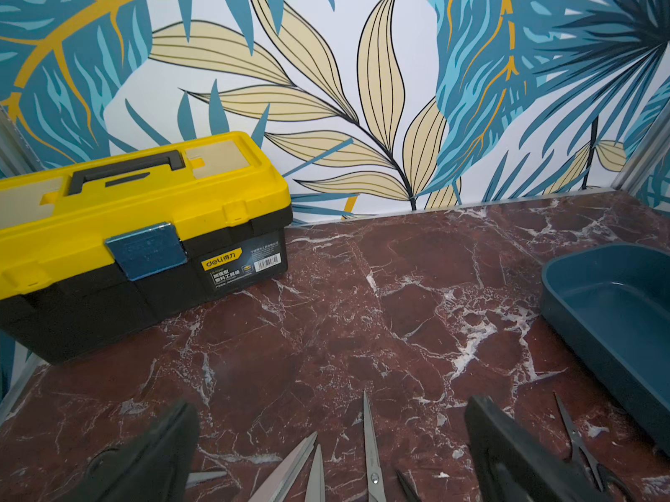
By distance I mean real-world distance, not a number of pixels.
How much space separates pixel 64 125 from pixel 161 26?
20.6cm

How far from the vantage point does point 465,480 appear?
279mm

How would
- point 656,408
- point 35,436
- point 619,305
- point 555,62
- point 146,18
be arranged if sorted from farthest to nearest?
point 555,62 > point 619,305 > point 146,18 > point 35,436 > point 656,408

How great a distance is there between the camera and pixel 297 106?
1.516 feet

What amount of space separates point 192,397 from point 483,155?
0.644 metres

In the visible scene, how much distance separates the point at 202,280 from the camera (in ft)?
1.281

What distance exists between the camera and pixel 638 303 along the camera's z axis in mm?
418

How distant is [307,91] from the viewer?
45.2 cm

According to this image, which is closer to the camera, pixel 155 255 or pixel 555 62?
pixel 155 255

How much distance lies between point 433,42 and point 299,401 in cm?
52.8

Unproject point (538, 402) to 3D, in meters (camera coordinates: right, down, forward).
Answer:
(0.236, 0.165, 0.329)

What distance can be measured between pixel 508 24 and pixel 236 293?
592 millimetres

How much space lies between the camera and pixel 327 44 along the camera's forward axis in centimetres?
41.8

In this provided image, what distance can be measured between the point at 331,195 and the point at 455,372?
0.367m

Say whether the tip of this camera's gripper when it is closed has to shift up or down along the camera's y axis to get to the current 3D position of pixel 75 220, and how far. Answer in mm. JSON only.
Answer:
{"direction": "up", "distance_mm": 79}

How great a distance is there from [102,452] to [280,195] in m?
0.323

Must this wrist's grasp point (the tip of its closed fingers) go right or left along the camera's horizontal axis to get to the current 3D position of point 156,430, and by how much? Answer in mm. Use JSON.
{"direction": "left", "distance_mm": 47}

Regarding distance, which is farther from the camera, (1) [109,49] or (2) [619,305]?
(2) [619,305]

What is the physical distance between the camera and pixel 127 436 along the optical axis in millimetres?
303

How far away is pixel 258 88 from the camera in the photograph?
1.429 feet

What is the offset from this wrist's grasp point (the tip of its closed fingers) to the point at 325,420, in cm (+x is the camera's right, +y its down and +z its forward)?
(-1.0, 12.8, 21.9)

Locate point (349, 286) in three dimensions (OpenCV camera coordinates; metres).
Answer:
(0.022, 0.054, 0.454)

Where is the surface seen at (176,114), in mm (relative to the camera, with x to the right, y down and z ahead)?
(-248, -200, 434)

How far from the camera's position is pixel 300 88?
446 millimetres

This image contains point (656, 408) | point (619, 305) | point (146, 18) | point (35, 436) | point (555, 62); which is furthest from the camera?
point (555, 62)

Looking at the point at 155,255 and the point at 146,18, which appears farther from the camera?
the point at 146,18

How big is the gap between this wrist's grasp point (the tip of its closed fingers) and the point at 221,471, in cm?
26.9
